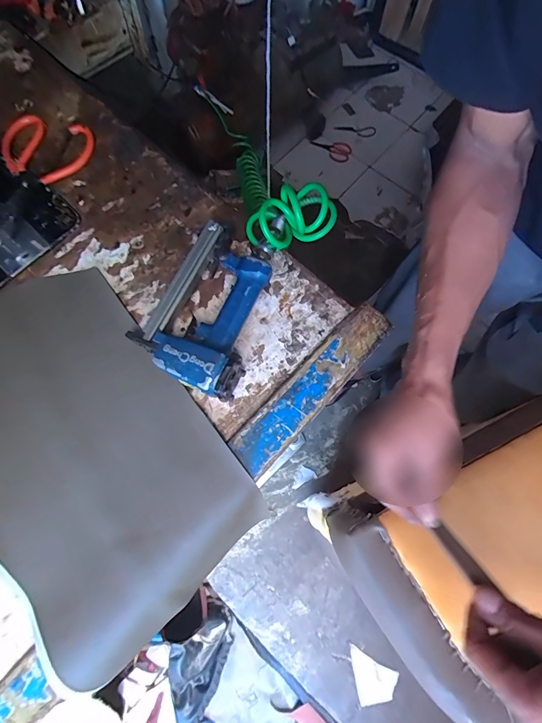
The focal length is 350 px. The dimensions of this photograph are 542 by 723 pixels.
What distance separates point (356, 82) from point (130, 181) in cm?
152.7

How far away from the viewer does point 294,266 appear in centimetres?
45.5

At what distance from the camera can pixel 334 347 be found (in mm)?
418

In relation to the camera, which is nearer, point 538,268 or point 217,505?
point 217,505

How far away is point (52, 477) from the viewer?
398 mm

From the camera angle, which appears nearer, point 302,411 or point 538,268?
point 302,411

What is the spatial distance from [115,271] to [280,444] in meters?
0.304

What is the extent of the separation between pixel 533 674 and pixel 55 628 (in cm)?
40.6

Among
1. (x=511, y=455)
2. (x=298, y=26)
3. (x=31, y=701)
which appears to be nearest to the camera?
(x=31, y=701)

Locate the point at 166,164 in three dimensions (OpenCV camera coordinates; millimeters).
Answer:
(-149, -282, 495)

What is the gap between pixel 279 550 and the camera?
997 mm

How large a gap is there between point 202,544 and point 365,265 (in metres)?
1.214

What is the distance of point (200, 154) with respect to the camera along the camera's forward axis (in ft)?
3.751

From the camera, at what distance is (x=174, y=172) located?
48.8cm

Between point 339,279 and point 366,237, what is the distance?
0.181 meters

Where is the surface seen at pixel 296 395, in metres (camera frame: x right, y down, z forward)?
(0.029, 0.040, 0.404)

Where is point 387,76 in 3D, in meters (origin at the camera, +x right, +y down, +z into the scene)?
(0.513, -1.255, 1.526)

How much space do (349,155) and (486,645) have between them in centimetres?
159.8

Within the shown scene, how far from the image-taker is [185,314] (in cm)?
43.2

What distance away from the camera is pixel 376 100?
1.529 m

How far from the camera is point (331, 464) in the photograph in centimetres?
107.2

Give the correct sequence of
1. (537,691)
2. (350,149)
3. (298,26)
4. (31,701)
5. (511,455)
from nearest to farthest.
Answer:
(537,691), (31,701), (511,455), (298,26), (350,149)

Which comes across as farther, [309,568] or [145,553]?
[309,568]
